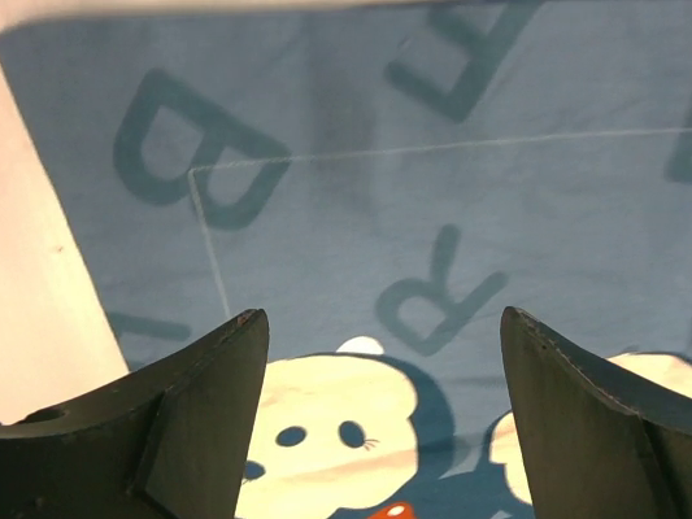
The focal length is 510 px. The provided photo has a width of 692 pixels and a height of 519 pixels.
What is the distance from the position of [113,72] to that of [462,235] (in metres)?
0.144

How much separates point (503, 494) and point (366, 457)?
4.07 inches

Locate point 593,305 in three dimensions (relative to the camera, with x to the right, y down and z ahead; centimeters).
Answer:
(12.3, 2.3, 24.3)

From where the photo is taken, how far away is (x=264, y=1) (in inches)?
6.41

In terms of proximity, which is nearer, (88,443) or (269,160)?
(88,443)

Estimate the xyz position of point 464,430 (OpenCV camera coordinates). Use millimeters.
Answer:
(66, 95, 279)

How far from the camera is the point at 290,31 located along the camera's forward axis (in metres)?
0.168

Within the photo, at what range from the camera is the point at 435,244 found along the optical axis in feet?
0.709

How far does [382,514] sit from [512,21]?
279 millimetres

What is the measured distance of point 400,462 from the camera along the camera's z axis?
0.939ft

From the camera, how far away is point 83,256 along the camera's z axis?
201mm

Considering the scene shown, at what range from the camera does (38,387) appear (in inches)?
9.09

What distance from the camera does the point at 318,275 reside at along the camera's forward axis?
217 mm

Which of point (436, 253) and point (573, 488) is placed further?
point (436, 253)

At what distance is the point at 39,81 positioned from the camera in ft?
0.552

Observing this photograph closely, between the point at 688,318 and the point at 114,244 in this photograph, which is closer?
the point at 114,244

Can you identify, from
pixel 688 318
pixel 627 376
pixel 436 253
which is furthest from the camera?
pixel 688 318

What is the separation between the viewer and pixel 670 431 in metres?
0.058

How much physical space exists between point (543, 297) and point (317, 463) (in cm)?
15.0

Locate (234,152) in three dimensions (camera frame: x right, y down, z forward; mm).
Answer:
(-40, -39, 187)

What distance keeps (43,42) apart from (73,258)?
7.9 centimetres

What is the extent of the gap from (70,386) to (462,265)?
182 mm

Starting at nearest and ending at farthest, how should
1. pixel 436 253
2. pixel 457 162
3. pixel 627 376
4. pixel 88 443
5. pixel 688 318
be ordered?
pixel 88 443
pixel 627 376
pixel 457 162
pixel 436 253
pixel 688 318
